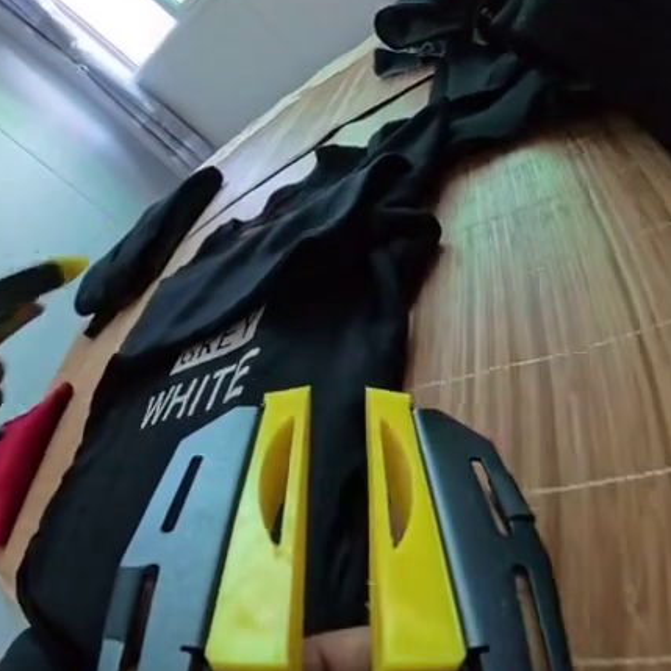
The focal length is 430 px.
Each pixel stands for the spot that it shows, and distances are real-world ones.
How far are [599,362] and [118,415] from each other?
0.601 metres

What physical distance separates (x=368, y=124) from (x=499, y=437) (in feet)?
2.045

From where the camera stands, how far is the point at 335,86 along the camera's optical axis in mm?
1108

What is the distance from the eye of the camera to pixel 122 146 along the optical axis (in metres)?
2.561

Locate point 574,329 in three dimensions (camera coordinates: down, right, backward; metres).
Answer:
(-0.007, 0.129, -0.217)

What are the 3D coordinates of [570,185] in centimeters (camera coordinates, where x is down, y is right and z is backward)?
(-11.9, 17.4, -29.6)

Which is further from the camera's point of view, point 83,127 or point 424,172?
point 83,127

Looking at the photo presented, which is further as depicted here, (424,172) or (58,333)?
(58,333)

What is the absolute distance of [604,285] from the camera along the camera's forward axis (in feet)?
0.725

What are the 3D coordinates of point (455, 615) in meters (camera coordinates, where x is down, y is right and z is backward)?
(0.045, 0.020, -0.059)

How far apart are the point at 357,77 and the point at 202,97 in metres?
1.871

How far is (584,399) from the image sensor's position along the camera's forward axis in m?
0.187

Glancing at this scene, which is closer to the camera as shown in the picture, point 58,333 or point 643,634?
point 643,634

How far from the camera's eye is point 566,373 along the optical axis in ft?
0.667

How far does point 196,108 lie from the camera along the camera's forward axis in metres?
2.510

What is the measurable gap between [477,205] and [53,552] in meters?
0.636

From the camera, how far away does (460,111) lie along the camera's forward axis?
1.515 ft

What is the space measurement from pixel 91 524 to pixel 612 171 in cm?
61.9

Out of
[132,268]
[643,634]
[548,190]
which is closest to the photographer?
[643,634]

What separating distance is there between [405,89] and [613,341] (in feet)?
2.093

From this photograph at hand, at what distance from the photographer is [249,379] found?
0.383 metres

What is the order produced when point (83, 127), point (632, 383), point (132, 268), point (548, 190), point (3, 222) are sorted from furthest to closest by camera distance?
point (83, 127), point (3, 222), point (132, 268), point (548, 190), point (632, 383)

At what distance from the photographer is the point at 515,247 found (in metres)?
0.291
